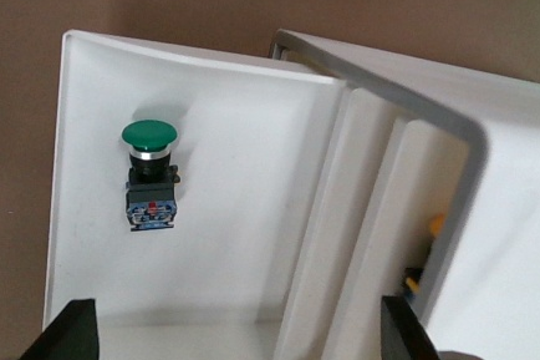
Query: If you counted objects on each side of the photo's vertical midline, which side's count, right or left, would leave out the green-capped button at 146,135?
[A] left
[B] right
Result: B
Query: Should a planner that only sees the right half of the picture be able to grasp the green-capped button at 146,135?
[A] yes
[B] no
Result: B
